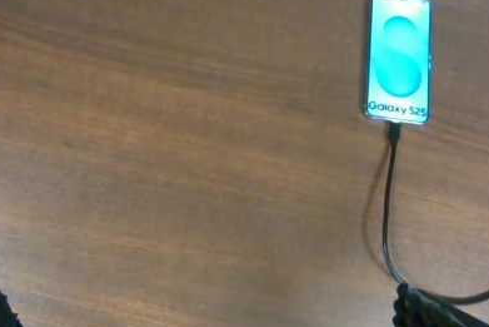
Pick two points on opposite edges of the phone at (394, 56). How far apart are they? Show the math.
Actual size ~ 7.0 cm
Edges: (369, 55), (430, 59)
Size in the image = sqrt((430 - 369)**2 + (59 - 55)**2) = 61 px
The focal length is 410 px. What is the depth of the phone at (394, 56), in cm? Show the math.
Distance = focal length * actual size / size in the image = 410 * 7.0 / 61 = 47.0 cm
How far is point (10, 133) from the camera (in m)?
0.394
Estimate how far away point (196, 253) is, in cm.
39.6
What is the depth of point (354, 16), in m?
0.452
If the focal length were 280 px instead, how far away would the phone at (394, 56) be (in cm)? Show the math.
Distance = focal length * actual size / size in the image = 280 * 7.0 / 61 = 32.1 cm
